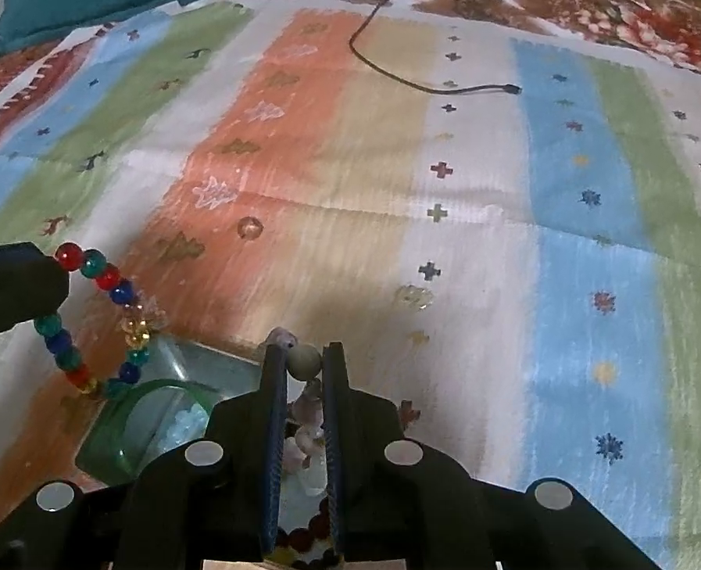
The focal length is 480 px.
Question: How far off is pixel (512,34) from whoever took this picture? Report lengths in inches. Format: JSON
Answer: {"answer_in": 23.7}

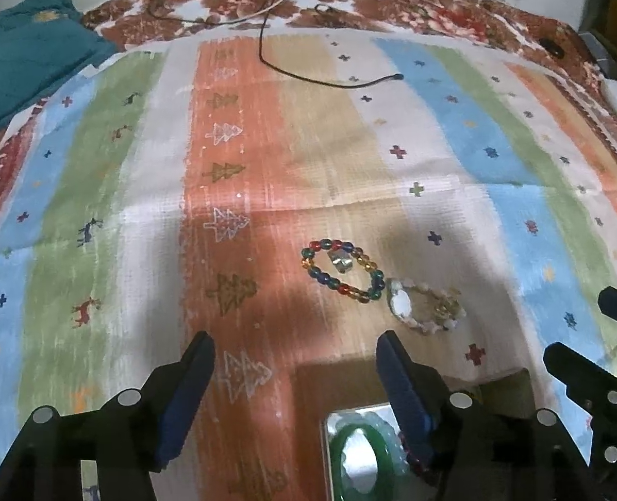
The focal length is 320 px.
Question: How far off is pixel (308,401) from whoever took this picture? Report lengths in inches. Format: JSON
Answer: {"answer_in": 8.1}

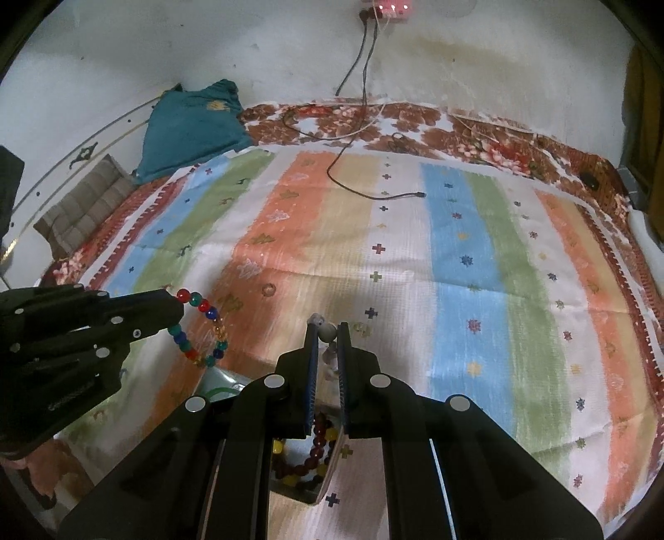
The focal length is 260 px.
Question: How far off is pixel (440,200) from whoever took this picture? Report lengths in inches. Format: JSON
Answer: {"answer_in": 18.3}

